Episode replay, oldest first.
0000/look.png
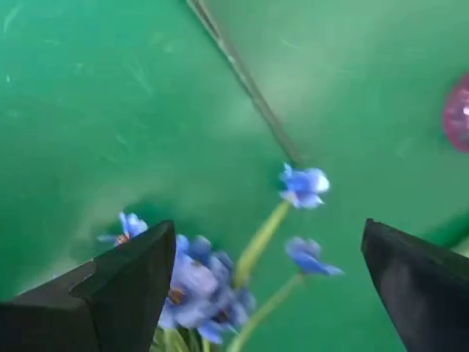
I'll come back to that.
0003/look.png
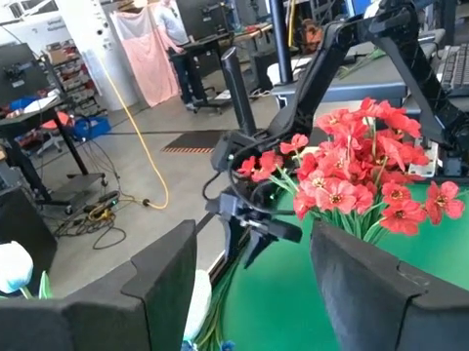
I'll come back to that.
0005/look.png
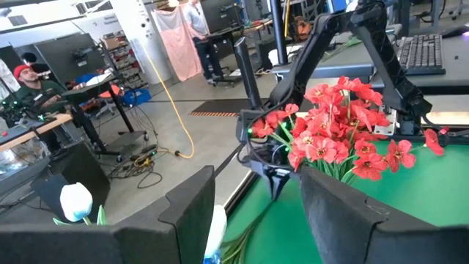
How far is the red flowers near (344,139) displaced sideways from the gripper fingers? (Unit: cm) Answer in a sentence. The left/right displacement of the red flowers near (344,139) relative to the tool tip is 12.6 cm right.
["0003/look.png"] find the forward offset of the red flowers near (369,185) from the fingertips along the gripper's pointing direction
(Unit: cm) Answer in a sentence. The fingertips would draw even with the red flowers near (369,185) after a forward move of 18.8 cm.
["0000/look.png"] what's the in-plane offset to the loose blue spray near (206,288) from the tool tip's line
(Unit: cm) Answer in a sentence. The gripper is lined up with the loose blue spray near (206,288) once it moves 2.7 cm left and 4.3 cm down.
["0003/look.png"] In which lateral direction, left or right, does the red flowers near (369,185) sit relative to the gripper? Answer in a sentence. Compared with the jaws, the red flowers near (369,185) are off to the right.
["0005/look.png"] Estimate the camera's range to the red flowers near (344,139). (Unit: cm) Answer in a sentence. The range from the camera to the red flowers near (344,139) is 30.0 cm.
